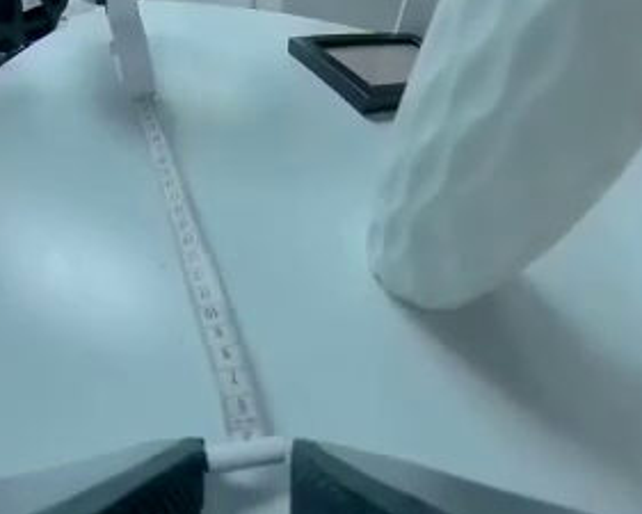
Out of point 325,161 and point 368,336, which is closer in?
point 368,336
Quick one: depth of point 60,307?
116 mm
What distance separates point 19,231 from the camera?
130 mm
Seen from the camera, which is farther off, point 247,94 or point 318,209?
point 247,94
